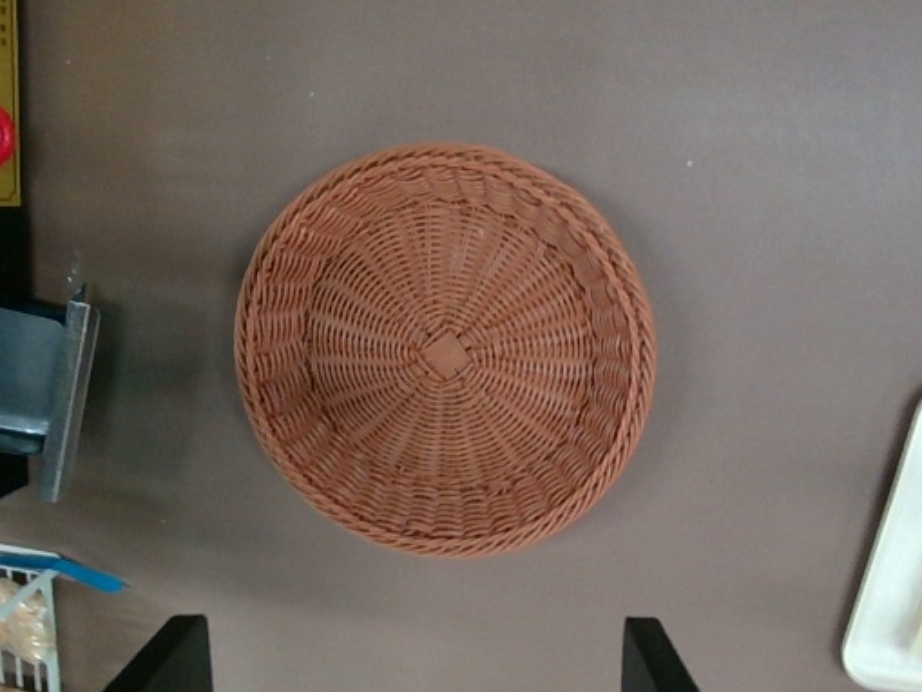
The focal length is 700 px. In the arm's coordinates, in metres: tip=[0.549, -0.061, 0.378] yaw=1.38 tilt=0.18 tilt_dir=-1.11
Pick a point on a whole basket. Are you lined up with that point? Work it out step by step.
Whole basket: at (444, 348)
Spot straight below the gripper: (524, 341)
Offset right in the picture: about -0.060 m
Offset up in the picture: about -0.007 m
Picture right, in the arm's axes = (cos(yaw), sin(yaw)) = (cos(1.38), sin(1.38)) = (0.190, 0.982)
Picture up, in the arm's axes = (-sin(yaw), cos(yaw)) = (-0.982, 0.190)
Move = offset right * picture right + offset up * picture up = -0.060 * (0.190, 0.982) + (-0.007) * (-0.982, 0.190) = (-0.005, -0.060) m
Goal = tip + move = (0.549, -0.061) + (-0.005, -0.060) = (0.544, -0.121) m
Length of the move = sqrt((-0.005)^2 + (-0.060)^2) = 0.060 m
Lined up (within 0.02 m)? 0.060 >= 0.02, so no
